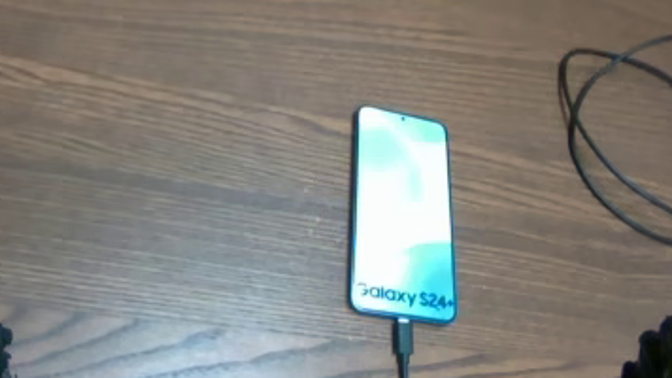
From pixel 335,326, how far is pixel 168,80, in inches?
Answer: 7.9
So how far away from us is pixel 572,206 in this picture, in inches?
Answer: 19.9
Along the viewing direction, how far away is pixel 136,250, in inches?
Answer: 14.4
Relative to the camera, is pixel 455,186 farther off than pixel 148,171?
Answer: Yes
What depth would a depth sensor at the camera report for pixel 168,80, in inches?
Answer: 16.6
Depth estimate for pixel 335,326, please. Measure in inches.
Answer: 15.4
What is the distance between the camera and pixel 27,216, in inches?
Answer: 13.8
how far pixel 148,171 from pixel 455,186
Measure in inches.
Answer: 8.9
